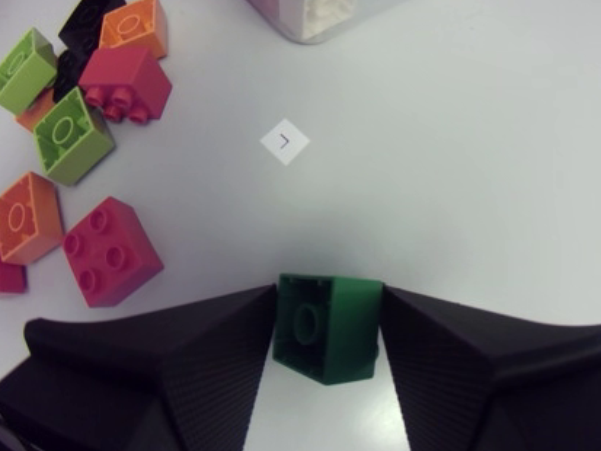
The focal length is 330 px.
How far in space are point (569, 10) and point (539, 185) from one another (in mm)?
183

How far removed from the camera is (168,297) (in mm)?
125

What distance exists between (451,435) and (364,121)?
0.122m

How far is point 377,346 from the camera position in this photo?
0.120 meters

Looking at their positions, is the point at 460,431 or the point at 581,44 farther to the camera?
the point at 581,44

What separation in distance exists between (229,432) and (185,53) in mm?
164

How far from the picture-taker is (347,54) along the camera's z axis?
143 mm

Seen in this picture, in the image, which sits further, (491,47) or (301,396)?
(491,47)

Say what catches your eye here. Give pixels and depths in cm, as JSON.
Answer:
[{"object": "dark green brick", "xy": [326, 342], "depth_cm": 11.3}]

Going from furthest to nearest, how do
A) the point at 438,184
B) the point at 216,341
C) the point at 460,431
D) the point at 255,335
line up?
the point at 438,184 > the point at 255,335 > the point at 216,341 > the point at 460,431

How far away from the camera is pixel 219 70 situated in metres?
0.143

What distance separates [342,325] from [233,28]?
0.150 metres

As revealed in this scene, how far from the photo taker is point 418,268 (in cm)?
12.5

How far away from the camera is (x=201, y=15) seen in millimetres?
150

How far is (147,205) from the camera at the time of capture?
5.18 inches

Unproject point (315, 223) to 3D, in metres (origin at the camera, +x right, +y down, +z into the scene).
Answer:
(0.006, -0.001, 0.129)

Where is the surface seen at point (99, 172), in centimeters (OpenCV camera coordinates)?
(-9.6, -2.3, 13.5)

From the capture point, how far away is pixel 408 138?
135mm
